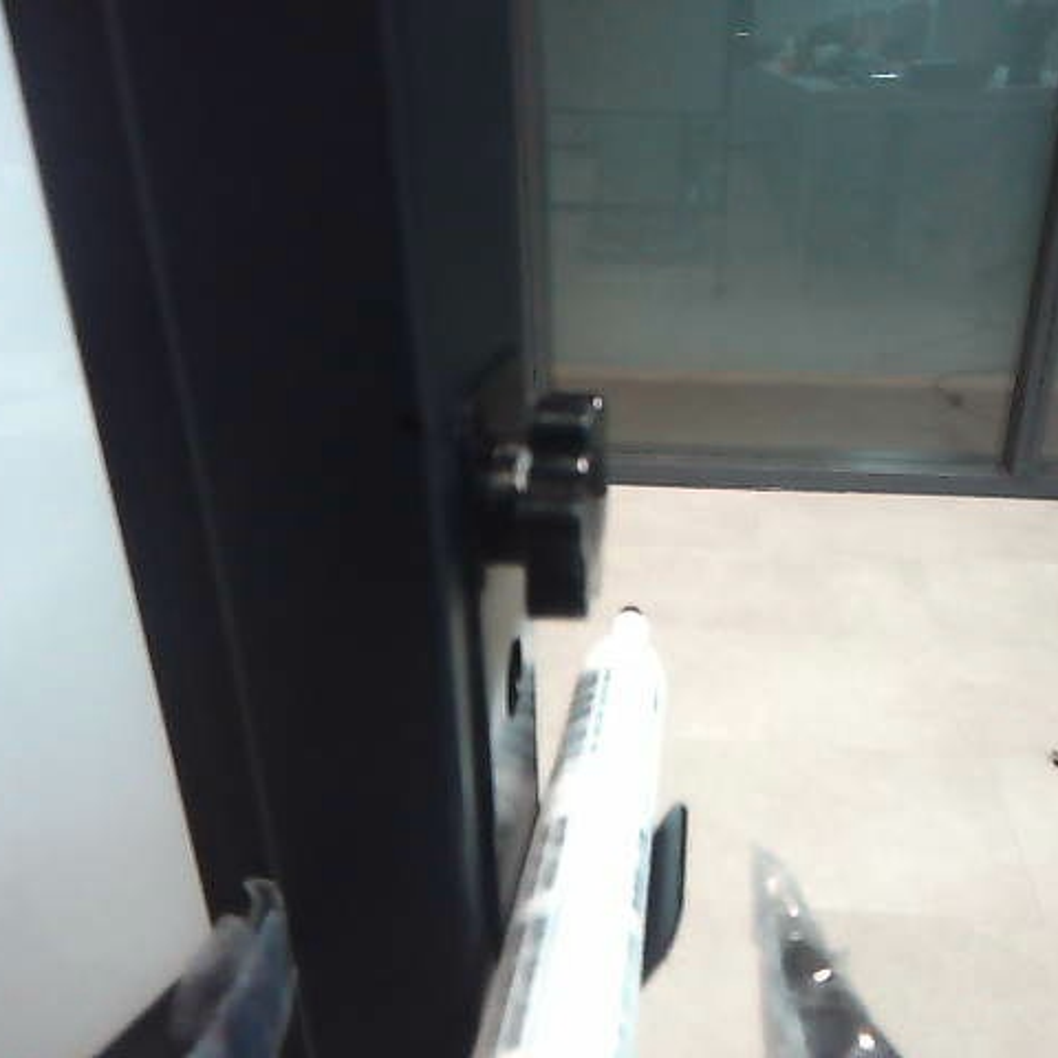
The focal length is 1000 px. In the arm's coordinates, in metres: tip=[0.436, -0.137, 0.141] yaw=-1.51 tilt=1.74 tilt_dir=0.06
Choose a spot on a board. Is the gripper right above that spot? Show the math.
Board: at (298, 508)
Where the gripper would land: (524, 976)
Error right in the image ≈ -0.017 m
Error up in the image ≈ 0.000 m
Image right, in the arm's axes = (cos(yaw), sin(yaw)) = (cos(-1.51), sin(-1.51)) = (0.061, -0.998)
Image up, in the arm's axes = (-sin(yaw), cos(yaw)) = (0.998, 0.061)
Move = error right × image right + error up × image up = -0.017 × (0.061, -0.998) + 0.000 × (0.998, 0.061) = (-0.001, 0.017) m
Target = tip + move = (0.436, -0.137) + (-0.001, 0.017) = (0.435, -0.120) m
Distance to move = √((-0.001)² + 0.017²) = 0.017 m
Lined up (within 0.02 m)? 0.017 < 0.02, so yes
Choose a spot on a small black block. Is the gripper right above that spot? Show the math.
Small black block: at (549, 497)
Where the gripper would land: (524, 976)
Error right in the image ≈ 0.003 m
Error up in the image ≈ 0.010 m
Image right, in the arm's axes = (cos(yaw), sin(yaw)) = (cos(-1.51), sin(-1.51)) = (0.061, -0.998)
Image up, in the arm's axes = (-sin(yaw), cos(yaw)) = (0.998, 0.061)
Move = error right × image right + error up × image up = 0.003 × (0.061, -0.998) + 0.010 × (0.998, 0.061) = (0.010, -0.002) m
Target = tip + move = (0.436, -0.137) + (0.010, -0.002) = (0.446, -0.139) m
Distance to move = √(0.010² + (-0.002)²) = 0.010 m
Lined up (within 0.02 m)? 0.010 < 0.02, so yes
